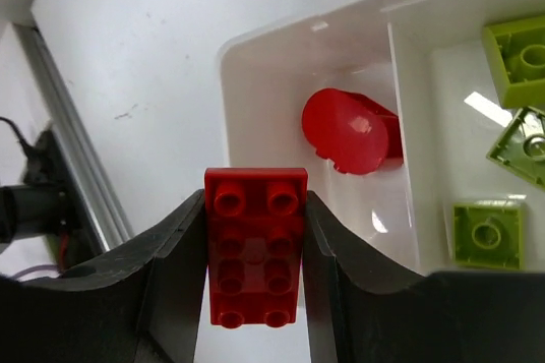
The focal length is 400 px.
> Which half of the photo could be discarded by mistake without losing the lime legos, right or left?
Left.
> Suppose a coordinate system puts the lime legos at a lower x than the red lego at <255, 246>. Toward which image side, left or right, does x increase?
Left.
